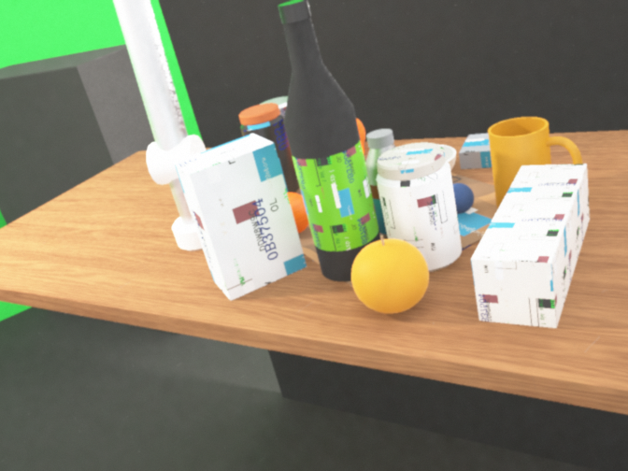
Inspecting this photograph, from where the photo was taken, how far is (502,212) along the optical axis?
25.34 inches

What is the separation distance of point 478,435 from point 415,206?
1218mm

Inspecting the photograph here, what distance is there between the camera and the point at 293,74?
25.56 inches

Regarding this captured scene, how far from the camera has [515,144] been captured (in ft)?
2.409

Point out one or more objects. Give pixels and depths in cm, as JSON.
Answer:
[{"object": "box", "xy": [533, 247], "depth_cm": 57.2}, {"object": "bottle", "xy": [326, 151], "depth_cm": 65.5}, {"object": "ball", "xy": [463, 197], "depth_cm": 78.7}]

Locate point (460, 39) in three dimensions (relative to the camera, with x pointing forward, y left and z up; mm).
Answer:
(1215, -276, 370)

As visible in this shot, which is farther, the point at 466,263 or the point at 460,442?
the point at 460,442

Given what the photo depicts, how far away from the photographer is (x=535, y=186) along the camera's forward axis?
68.0 centimetres

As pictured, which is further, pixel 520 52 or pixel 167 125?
pixel 520 52

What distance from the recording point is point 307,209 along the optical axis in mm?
706

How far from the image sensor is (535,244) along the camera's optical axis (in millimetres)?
576

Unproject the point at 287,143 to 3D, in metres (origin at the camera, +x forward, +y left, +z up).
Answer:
(0.969, 0.041, 0.140)

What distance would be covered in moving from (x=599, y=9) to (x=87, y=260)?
0.925m

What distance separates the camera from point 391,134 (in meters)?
0.732

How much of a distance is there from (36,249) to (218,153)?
498 millimetres

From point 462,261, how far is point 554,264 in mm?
161

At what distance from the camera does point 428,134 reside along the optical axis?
1342 millimetres
